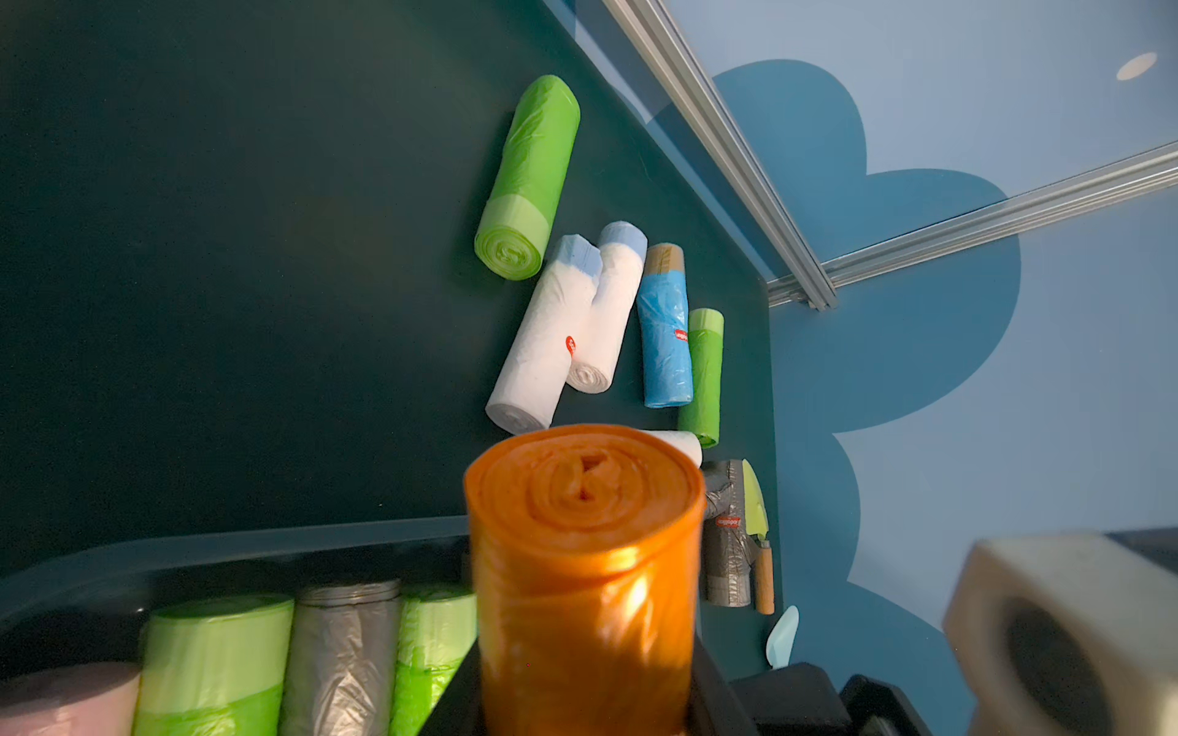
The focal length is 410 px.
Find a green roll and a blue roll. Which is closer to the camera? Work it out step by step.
Green roll: at (513, 233), depth: about 25.6 cm
Blue roll: at (664, 279), depth: about 38.0 cm
Comparison: 25.6 < 38.0
Answer: green roll
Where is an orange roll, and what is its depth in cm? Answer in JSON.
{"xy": [595, 604], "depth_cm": 5.9}
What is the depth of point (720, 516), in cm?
43.1
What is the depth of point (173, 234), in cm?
17.5
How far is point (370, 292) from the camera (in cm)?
23.1
